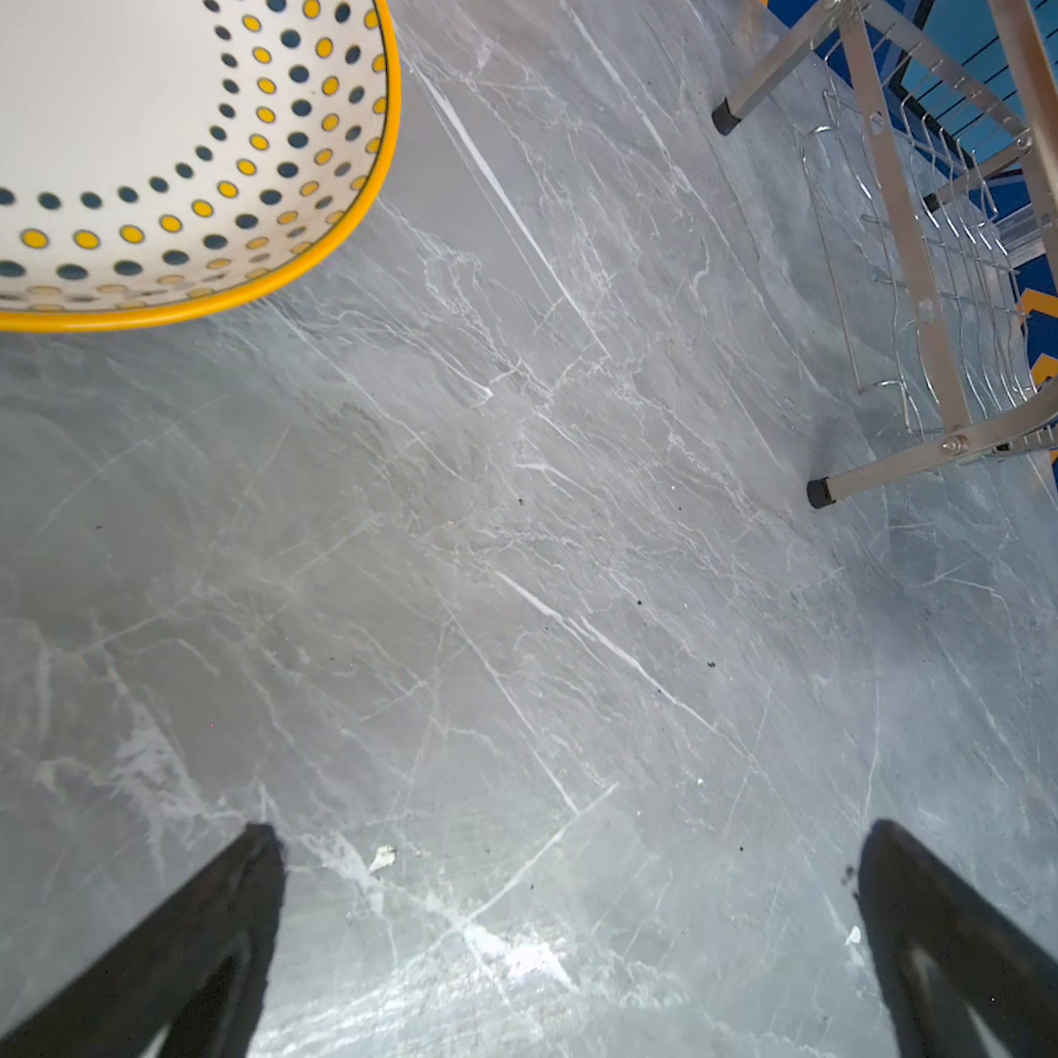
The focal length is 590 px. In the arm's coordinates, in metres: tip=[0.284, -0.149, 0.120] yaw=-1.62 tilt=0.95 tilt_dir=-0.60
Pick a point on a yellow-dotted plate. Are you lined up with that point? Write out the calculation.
Yellow-dotted plate: at (26, 137)
Spot straight below the gripper: (367, 789)
Gap right in the picture ~ -0.109 m
Gap up in the picture ~ 0.157 m
Picture right, in the arm's axes = (cos(yaw), sin(yaw)) = (cos(-1.62), sin(-1.62)) = (-0.049, -0.999)
Picture up, in the arm's axes = (-sin(yaw), cos(yaw)) = (0.999, -0.049)
Move = gap right * picture right + gap up * picture up = -0.109 * (-0.049, -0.999) + 0.157 * (0.999, -0.049) = (0.162, 0.101) m
Goal = tip + move = (0.284, -0.149) + (0.162, 0.101) = (0.446, -0.048) m
Distance to move = sqrt(0.162**2 + 0.101**2) = 0.191 m
Lined up (within 0.02 m)? 0.191 >= 0.02, so no
